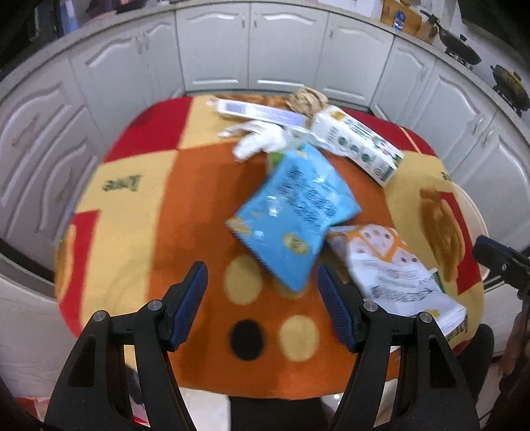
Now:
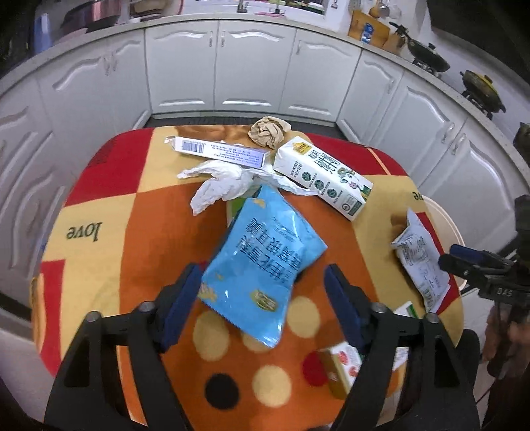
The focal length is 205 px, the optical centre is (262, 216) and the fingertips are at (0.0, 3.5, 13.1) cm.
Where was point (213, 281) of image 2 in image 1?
[249, 218]
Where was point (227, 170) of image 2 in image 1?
[268, 127]
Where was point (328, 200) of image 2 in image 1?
[361, 165]
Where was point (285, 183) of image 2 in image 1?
[323, 141]
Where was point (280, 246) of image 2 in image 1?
[317, 195]
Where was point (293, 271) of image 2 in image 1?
[328, 219]
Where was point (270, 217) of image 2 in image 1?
[309, 168]
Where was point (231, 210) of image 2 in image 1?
[271, 160]
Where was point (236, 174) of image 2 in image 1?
[277, 131]
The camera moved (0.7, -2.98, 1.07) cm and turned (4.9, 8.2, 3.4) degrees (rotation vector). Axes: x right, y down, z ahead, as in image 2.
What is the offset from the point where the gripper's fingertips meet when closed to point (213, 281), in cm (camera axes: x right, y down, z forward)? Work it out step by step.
In image 1: (249, 218)
Lens distortion: too large to triangulate
Estimated depth: about 14.0 cm
Right of the camera: about -3.6 cm
Down from the camera: about 4.7 cm
Offset = (right, down, depth) - fingertips = (-3.6, 4.7, 14.0) - (0.0, 3.5, 13.1) = (-3.6, 1.2, 0.9) cm
If I closed now, would that point be between the fingertips? maybe
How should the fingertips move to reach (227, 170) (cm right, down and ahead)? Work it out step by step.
In image 1: (268, 127)
Lens distortion: too large to triangulate
Estimated depth: about 19.5 cm
Right of the camera: about -3.5 cm
Down from the camera: about -4.6 cm
Offset = (right, down, depth) - fingertips = (-3.5, -4.6, 19.5) - (0.0, 3.5, 13.1) = (-3.5, -8.1, 6.4) cm
If I closed now, would that point be between the fingertips? no
